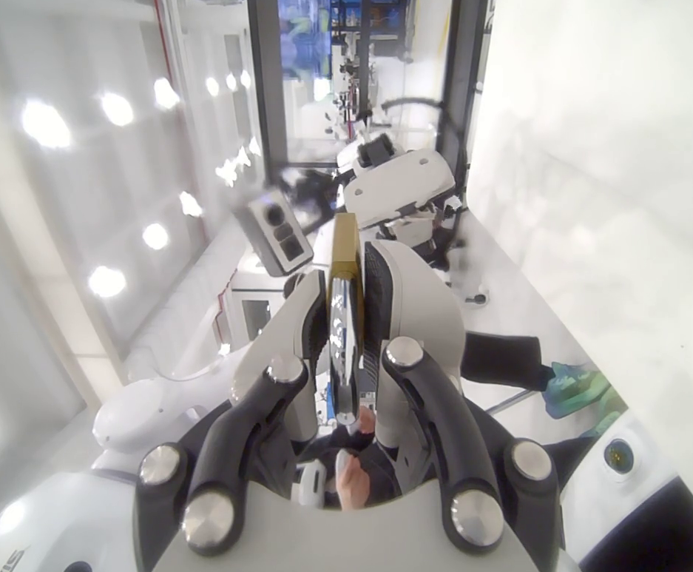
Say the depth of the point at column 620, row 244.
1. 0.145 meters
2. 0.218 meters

2. 0.218 meters

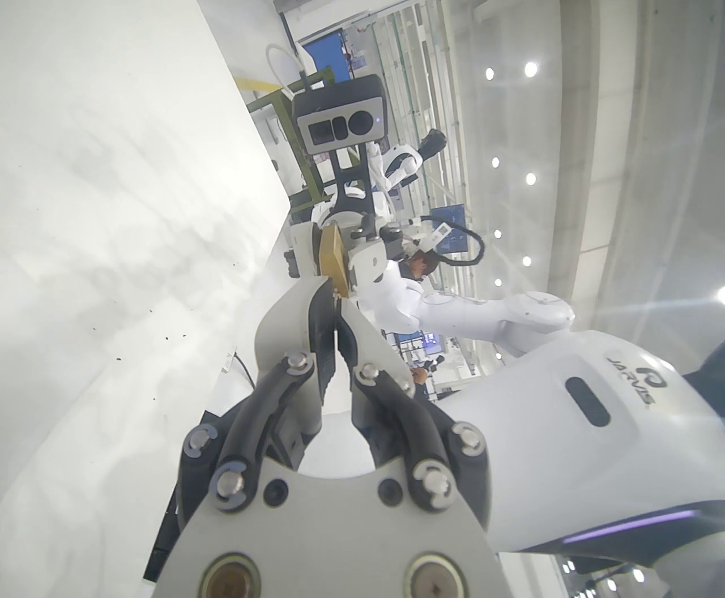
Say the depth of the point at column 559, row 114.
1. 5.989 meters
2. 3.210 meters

2. 3.210 meters

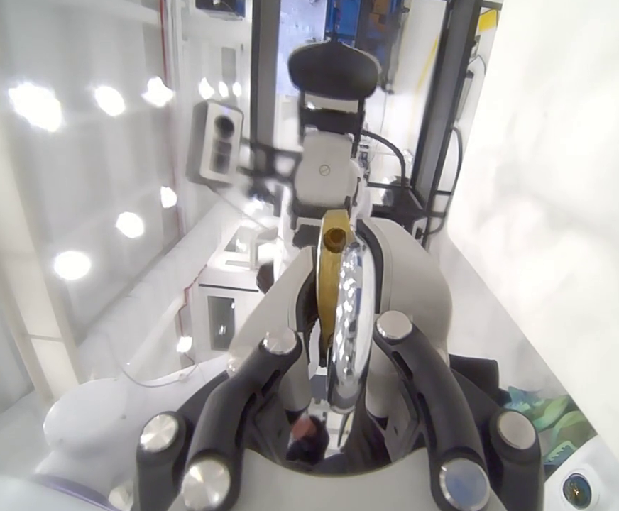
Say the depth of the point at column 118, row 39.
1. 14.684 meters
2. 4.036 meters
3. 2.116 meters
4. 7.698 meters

2. 4.036 meters

